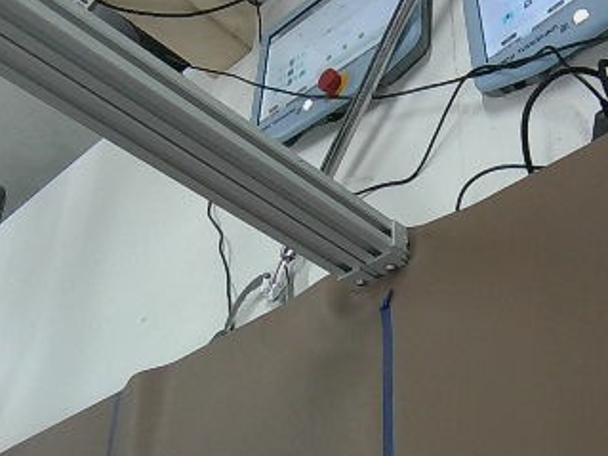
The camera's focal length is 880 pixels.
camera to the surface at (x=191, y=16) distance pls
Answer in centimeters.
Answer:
~133.2 cm.
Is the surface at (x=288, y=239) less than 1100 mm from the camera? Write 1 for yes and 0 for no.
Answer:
1
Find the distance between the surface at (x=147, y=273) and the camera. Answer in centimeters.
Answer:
~129.8 cm.
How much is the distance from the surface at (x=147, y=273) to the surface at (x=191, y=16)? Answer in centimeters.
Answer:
~38.0 cm.
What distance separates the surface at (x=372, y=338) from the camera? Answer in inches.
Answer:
~27.7 in.
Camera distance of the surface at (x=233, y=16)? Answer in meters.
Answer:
~1.365 m.
